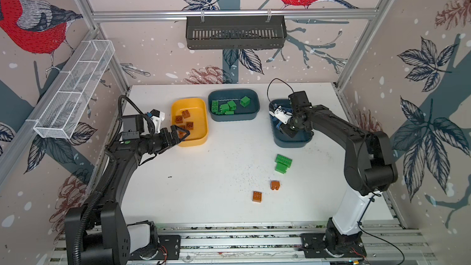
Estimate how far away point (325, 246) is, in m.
0.73
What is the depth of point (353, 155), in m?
0.51
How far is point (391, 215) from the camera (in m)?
0.81
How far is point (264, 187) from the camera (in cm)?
87.8
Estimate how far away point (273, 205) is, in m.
0.85
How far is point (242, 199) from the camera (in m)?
0.86
